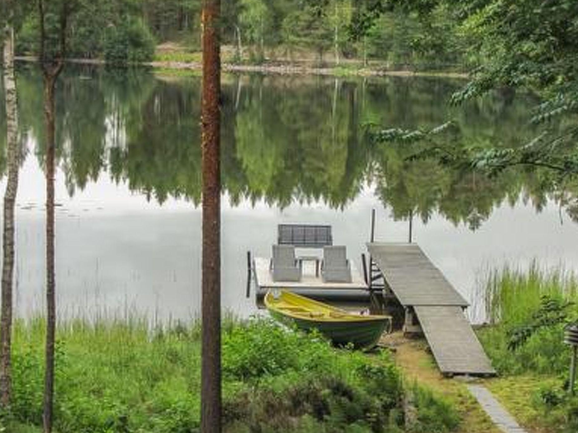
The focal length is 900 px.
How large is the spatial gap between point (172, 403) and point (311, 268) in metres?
15.6

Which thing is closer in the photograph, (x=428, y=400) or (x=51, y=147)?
(x=51, y=147)

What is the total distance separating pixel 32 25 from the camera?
513 inches

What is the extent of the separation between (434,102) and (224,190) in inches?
1391

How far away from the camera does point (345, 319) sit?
20.0 m

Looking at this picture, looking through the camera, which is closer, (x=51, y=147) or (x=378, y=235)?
(x=51, y=147)

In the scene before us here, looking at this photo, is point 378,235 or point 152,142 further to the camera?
point 152,142

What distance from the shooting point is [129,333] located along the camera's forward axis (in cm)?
1901

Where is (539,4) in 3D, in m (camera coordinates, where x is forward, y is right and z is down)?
(8.52, 2.37, -2.01)

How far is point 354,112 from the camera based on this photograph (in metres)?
66.6

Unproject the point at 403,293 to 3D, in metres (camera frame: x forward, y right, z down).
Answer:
(22.99, 2.95, 1.99)

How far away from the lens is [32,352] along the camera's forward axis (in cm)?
1447

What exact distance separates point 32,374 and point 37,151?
119ft

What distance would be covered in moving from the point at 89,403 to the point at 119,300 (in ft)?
34.7

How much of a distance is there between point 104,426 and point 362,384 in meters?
4.08

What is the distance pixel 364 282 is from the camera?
87.4 ft

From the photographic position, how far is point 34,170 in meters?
45.1

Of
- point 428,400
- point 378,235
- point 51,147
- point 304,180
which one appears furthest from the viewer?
point 304,180

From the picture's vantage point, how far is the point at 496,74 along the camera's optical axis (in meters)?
9.79

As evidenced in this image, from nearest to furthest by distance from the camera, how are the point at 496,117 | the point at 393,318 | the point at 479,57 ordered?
1. the point at 479,57
2. the point at 393,318
3. the point at 496,117

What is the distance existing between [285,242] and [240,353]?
41.3 feet

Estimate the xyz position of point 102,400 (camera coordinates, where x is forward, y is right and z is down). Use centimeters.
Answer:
(1339, -279, 277)

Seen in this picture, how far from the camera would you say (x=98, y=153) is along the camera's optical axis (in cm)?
4729
